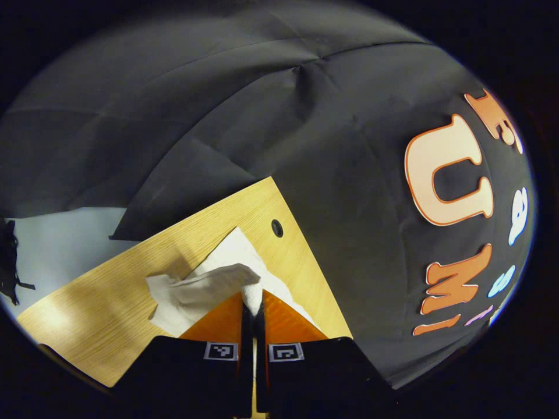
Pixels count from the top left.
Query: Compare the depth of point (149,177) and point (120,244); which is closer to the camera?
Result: point (149,177)
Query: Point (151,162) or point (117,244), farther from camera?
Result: point (117,244)
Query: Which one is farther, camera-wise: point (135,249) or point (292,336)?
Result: point (135,249)
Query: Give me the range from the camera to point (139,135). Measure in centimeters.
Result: 32.2 centimeters
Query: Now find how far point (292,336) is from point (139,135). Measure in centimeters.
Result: 50.4 centimeters
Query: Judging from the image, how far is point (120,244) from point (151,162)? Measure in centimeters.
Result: 54.7 centimeters
